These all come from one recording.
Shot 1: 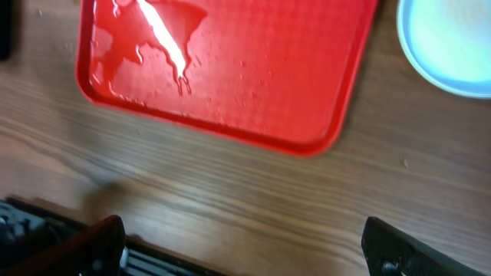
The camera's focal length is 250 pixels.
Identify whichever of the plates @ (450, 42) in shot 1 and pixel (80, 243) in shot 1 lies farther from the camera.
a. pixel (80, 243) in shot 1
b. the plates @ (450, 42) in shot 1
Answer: b
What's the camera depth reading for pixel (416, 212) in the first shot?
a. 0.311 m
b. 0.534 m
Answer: a
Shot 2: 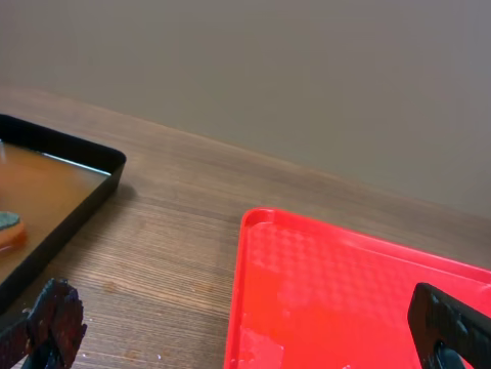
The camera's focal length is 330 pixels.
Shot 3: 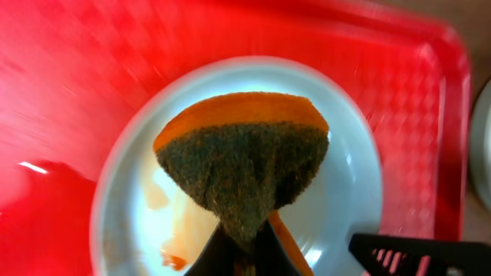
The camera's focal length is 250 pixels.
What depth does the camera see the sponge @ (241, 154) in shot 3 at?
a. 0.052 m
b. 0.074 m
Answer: b
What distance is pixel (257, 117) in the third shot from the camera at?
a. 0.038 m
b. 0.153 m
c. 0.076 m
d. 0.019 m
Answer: c
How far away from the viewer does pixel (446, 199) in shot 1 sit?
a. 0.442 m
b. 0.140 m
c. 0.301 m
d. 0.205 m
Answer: c
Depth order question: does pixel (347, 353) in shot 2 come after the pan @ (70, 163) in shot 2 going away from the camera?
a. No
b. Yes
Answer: a
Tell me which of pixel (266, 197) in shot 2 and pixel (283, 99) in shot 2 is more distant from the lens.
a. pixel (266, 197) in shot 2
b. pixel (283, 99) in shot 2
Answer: b
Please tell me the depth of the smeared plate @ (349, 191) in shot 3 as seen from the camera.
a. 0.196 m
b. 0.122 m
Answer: a
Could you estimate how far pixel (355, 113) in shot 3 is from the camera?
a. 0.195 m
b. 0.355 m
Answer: a
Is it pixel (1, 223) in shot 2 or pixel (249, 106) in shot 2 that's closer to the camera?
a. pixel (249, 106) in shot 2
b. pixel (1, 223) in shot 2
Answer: b
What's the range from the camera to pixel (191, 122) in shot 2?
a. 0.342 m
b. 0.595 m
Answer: b
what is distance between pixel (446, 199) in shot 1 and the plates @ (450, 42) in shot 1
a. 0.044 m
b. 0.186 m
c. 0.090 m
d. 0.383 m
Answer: b
